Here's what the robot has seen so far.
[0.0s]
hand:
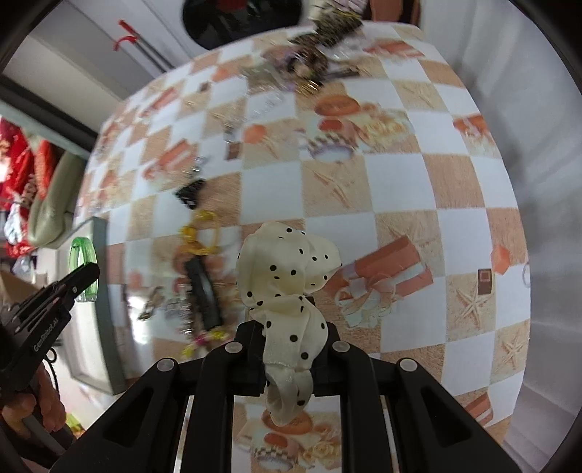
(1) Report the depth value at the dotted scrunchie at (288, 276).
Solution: around 9.8 centimetres
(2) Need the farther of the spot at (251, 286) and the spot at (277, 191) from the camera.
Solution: the spot at (277, 191)
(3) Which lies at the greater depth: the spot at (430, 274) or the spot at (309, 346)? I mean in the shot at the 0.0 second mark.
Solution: the spot at (430, 274)
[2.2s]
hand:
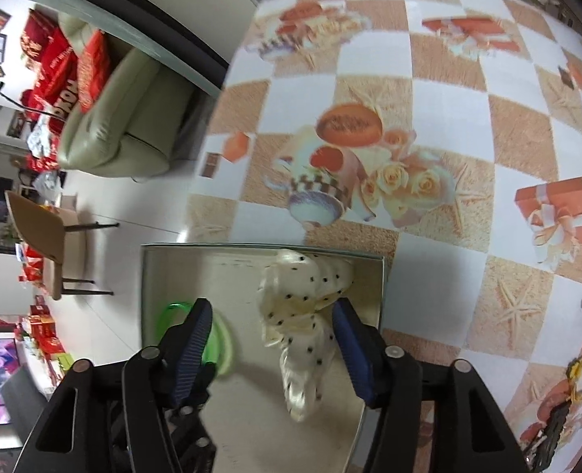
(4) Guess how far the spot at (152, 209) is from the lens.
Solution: around 114.1 centimetres
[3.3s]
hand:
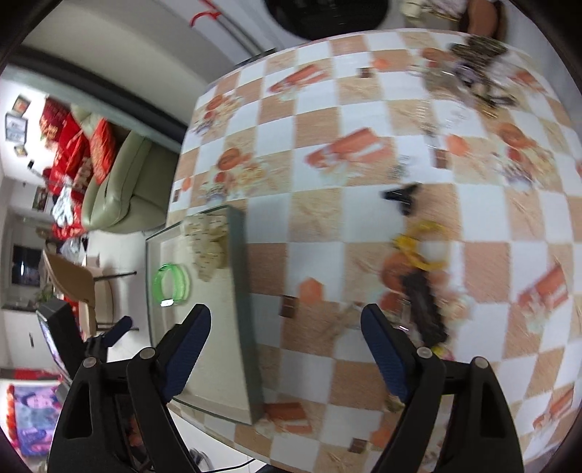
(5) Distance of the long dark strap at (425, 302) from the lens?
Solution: around 18.2 centimetres
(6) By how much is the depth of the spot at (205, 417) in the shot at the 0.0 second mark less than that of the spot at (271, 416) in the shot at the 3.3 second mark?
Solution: 19.8 centimetres
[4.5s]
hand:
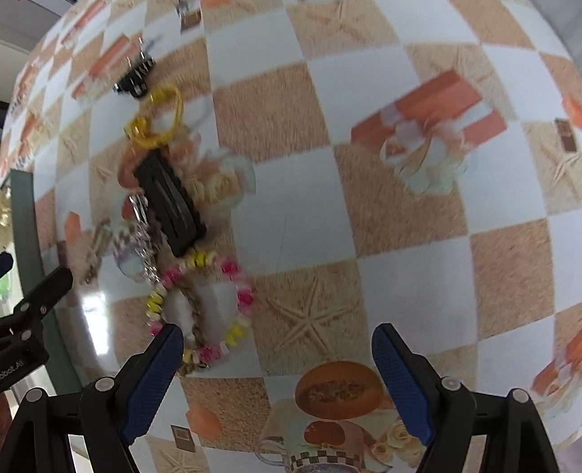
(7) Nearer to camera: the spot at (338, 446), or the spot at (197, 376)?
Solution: the spot at (338, 446)
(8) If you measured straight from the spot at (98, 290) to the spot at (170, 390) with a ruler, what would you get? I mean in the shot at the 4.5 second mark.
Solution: around 10.1 centimetres
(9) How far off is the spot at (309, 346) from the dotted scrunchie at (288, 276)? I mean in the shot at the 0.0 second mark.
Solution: around 3.3 centimetres
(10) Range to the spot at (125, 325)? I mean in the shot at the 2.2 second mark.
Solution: around 118.4 centimetres
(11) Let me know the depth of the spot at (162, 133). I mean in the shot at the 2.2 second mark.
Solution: around 79.0 centimetres
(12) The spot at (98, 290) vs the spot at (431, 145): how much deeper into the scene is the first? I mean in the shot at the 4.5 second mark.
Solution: around 4.9 centimetres
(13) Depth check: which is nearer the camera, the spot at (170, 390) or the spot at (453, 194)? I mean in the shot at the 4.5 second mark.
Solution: the spot at (453, 194)
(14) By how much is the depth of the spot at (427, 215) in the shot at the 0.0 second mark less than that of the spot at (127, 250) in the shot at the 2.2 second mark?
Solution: 103.9 centimetres
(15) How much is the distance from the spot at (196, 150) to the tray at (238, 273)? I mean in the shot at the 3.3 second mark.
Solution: around 27.6 centimetres
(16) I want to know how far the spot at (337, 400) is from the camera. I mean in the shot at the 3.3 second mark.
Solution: around 20.9 centimetres
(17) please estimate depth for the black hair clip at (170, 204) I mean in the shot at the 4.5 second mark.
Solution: around 16.3 centimetres
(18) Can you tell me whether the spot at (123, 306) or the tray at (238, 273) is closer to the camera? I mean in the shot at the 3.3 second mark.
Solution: the tray at (238, 273)
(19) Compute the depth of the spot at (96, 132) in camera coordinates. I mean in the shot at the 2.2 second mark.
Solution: around 55.5 centimetres
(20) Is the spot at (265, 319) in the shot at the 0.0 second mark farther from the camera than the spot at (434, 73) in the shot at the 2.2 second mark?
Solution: no
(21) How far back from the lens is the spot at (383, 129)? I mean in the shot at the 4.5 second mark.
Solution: around 14.2 centimetres
